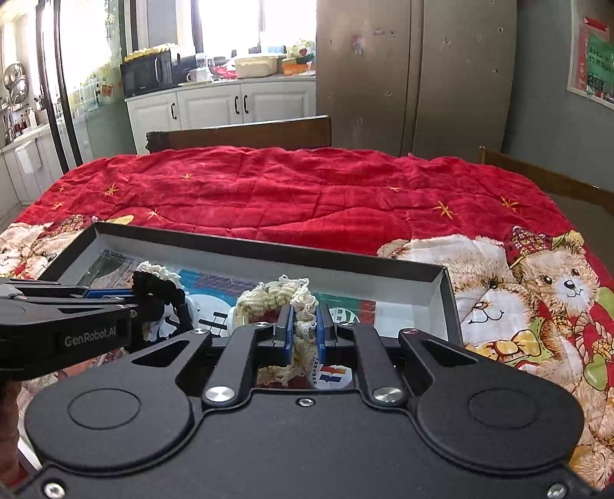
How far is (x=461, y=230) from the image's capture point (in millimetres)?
274

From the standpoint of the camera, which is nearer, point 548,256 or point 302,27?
point 548,256

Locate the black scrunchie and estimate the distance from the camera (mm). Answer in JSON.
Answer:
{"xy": [161, 288], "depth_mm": 174}

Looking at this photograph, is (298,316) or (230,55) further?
(230,55)

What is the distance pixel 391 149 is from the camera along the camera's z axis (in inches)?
47.31

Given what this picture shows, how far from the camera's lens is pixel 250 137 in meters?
0.619

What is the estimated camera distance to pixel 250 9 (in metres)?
1.498

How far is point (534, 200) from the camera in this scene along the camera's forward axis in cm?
32.5

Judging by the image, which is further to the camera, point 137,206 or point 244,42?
point 244,42

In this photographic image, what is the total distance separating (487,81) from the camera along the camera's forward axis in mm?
924

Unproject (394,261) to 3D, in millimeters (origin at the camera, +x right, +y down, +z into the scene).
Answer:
(61, 14, 190)

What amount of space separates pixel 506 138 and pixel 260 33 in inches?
65.67

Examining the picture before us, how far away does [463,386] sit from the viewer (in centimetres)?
5.3

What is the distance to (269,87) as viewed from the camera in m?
1.442

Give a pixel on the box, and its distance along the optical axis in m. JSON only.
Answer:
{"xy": [268, 253], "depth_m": 0.206}

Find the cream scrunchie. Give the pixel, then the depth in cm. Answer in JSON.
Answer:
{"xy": [276, 293], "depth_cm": 14.8}

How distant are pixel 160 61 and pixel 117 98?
0.519 m

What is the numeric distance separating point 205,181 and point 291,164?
0.406ft

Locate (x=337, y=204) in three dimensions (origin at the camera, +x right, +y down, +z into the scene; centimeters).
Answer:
(3.5, -4.3, 32.0)

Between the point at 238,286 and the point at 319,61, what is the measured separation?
1138 millimetres
